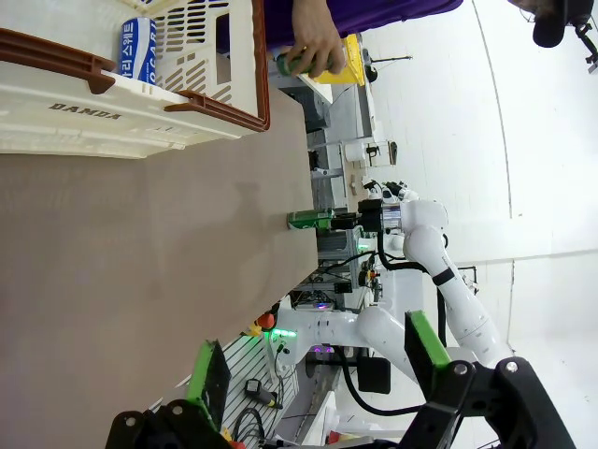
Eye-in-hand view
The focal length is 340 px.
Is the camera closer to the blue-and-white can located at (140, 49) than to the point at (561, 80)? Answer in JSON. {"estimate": true}
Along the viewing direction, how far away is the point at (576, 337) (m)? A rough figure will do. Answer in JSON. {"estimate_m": 3.8}
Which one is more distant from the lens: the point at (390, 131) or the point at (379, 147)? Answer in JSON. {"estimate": "point at (390, 131)"}
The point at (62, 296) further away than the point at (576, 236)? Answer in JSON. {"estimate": false}
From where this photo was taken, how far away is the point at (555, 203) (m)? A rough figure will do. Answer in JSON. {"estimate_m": 3.9}
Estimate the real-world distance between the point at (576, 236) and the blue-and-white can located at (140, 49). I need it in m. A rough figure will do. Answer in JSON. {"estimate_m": 5.4}
